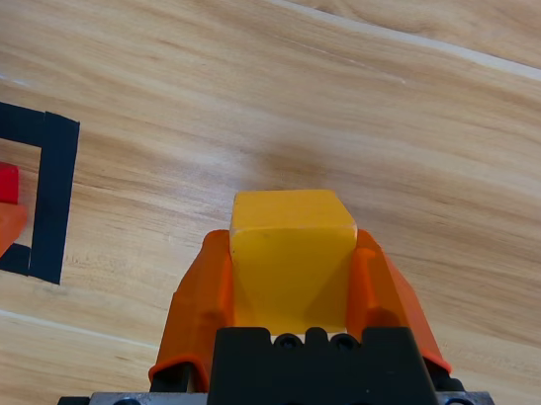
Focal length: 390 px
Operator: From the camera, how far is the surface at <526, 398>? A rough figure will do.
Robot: 252 mm
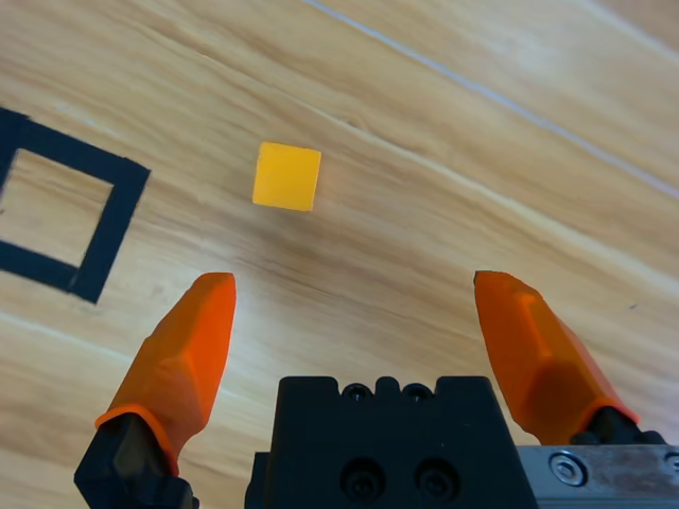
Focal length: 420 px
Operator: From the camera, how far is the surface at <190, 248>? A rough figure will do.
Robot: 297 mm
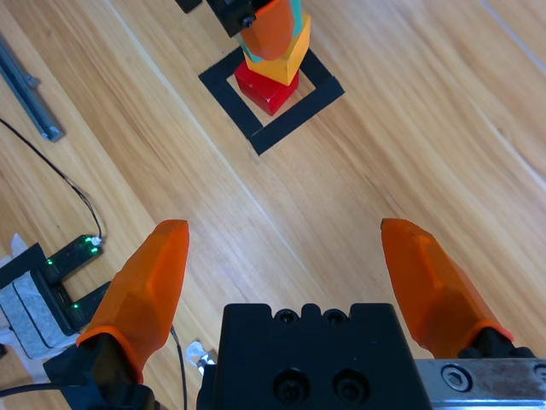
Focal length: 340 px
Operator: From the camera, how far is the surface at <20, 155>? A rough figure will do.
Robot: 339 mm
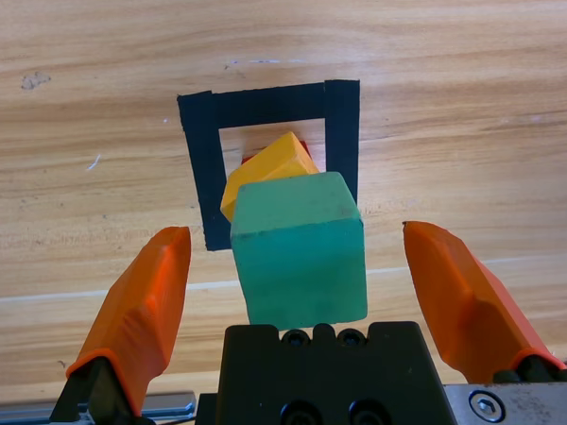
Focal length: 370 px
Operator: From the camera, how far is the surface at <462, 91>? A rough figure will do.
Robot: 213 mm
